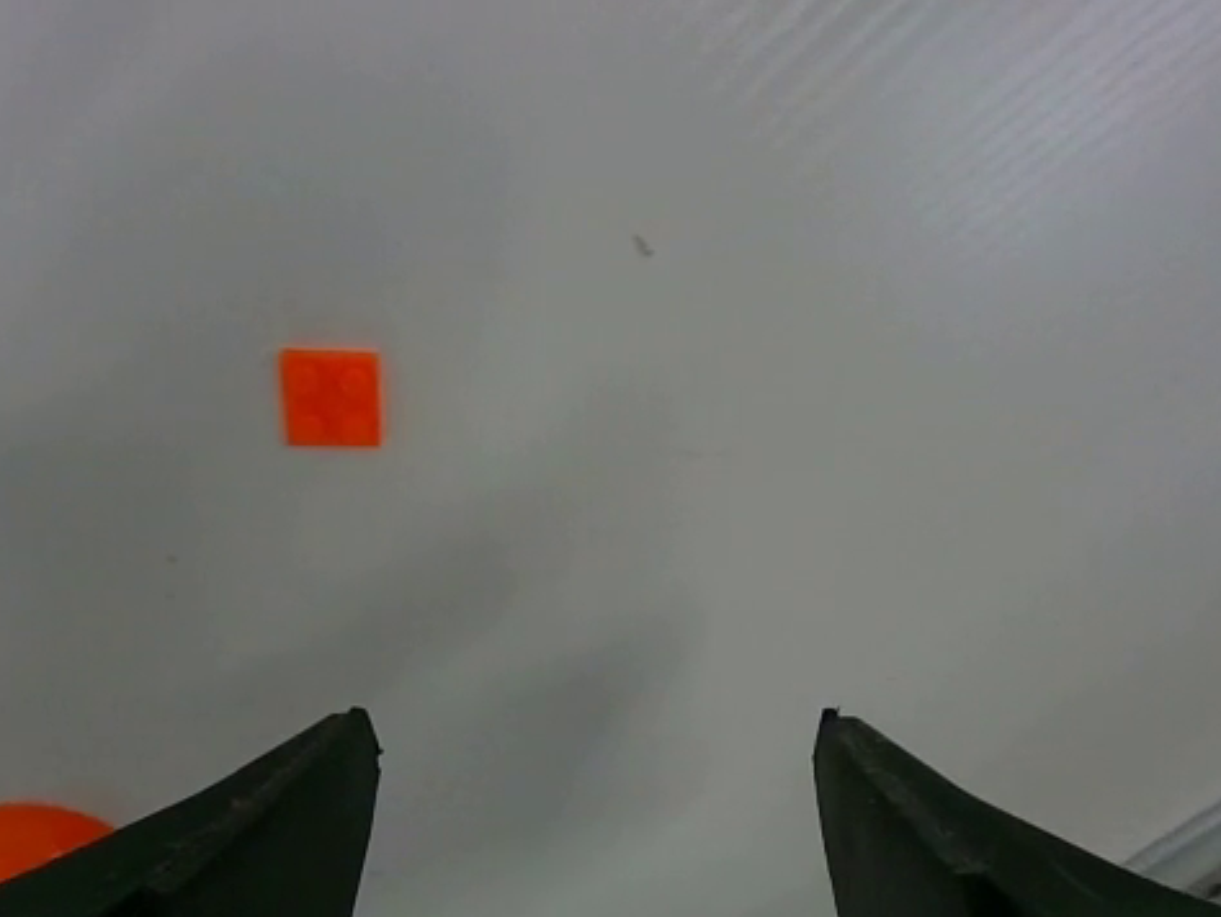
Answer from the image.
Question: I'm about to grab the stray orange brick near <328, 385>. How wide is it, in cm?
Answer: 1.7 cm

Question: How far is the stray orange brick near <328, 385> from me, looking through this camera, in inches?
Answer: Roughly 6.6 in.

